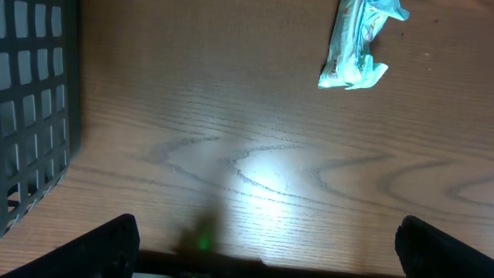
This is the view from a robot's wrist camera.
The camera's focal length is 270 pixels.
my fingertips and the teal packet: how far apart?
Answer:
about 9.3 inches
